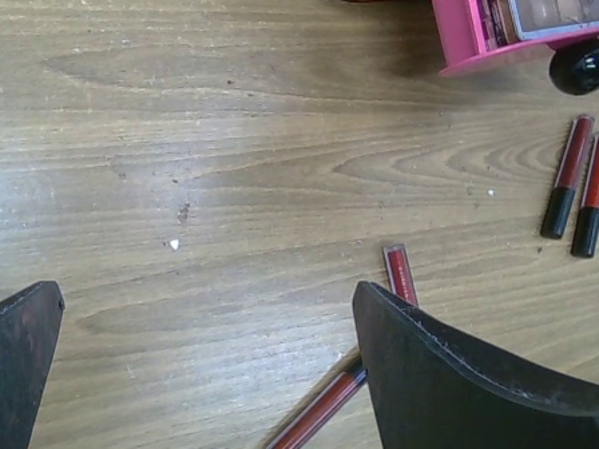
The side-to-side move that centers the gripper on the shiny black knob is 19.6 cm right.
The shiny black knob has a depth from the camera of 27.7 cm.
